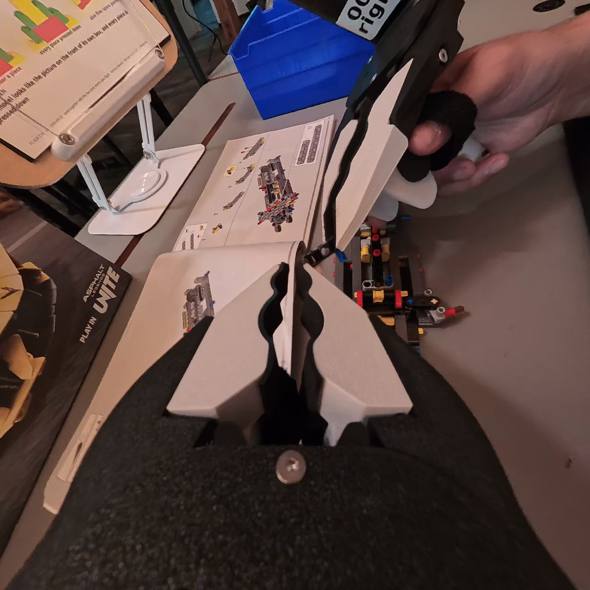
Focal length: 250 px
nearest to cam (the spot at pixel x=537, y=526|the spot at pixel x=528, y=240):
The spot at pixel x=537, y=526.
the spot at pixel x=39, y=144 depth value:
26.1 cm.
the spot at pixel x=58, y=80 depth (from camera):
27.5 cm.
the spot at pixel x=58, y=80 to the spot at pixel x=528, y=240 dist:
49.9 cm.
